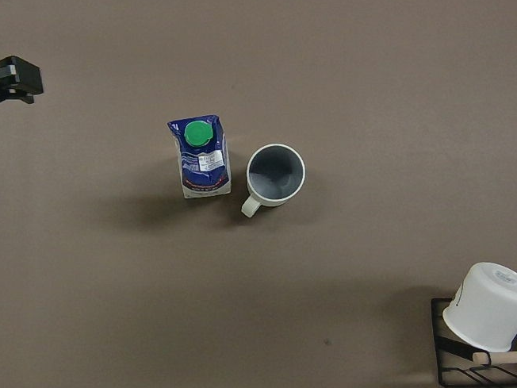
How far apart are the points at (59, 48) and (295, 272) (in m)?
0.525
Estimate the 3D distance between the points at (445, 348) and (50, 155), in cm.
68.3
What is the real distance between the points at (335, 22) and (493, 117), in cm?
29.8
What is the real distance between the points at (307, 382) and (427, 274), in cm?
25.0
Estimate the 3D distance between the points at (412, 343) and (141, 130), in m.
0.541
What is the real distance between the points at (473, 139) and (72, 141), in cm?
64.4
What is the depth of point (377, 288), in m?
0.843
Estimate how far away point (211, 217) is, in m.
0.854
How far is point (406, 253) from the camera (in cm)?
84.8
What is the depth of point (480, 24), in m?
0.886
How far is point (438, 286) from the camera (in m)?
0.842
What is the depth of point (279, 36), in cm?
88.4
